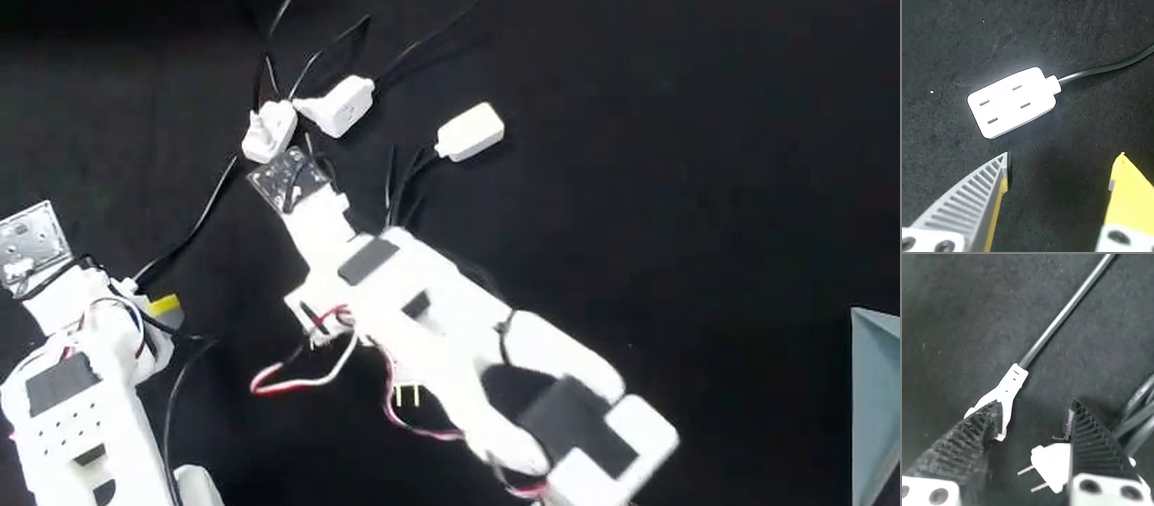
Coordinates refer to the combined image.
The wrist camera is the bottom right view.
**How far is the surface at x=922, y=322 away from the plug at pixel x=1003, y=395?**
58 millimetres

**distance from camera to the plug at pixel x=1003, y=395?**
127 millimetres

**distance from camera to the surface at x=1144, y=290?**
119 millimetres

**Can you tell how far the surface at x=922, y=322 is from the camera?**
124 millimetres

